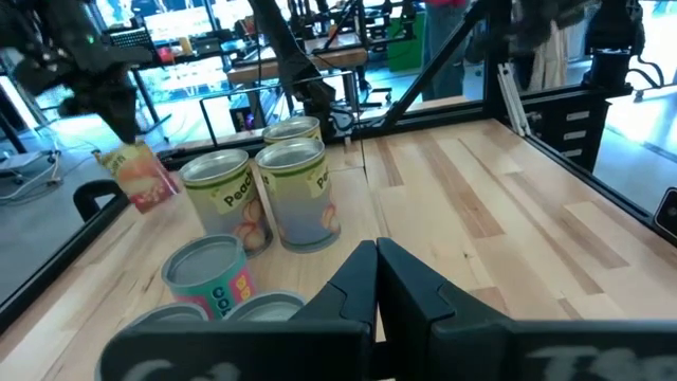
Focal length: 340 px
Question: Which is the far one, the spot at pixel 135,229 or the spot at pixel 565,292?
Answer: The spot at pixel 135,229.

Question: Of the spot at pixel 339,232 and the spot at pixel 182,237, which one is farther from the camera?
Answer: The spot at pixel 182,237.

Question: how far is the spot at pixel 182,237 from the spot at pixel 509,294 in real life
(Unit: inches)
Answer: Approx. 16.9 in.

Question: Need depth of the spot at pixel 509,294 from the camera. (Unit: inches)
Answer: Approx. 12.7 in.

